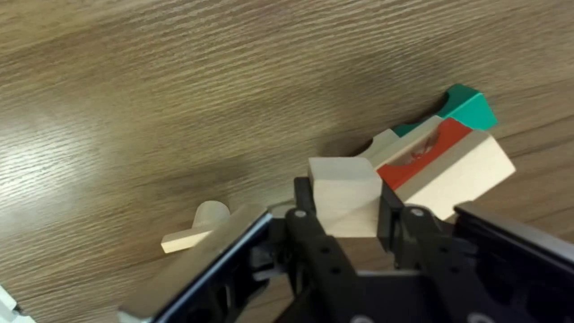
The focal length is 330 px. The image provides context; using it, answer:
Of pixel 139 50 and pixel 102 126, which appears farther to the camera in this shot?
pixel 102 126

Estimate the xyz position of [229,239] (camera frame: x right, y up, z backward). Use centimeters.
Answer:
(-1.9, -2.5, -10.8)

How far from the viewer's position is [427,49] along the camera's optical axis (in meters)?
0.240

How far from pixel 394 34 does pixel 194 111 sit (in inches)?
6.17

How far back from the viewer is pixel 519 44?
0.799 ft

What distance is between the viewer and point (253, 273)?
118 mm

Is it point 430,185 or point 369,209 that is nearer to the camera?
point 369,209

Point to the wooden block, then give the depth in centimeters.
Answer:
(345,197), 14.5 centimeters

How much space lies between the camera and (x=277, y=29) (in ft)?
0.749

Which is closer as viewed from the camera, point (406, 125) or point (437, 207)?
point (437, 207)

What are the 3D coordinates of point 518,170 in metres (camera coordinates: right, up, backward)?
(0.205, -0.007, -0.292)

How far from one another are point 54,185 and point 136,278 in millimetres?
115

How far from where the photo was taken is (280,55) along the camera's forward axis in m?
0.236

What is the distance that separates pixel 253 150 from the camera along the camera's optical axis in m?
0.267

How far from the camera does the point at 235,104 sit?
249 mm

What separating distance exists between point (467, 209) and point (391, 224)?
2.8cm

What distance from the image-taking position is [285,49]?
0.234 meters
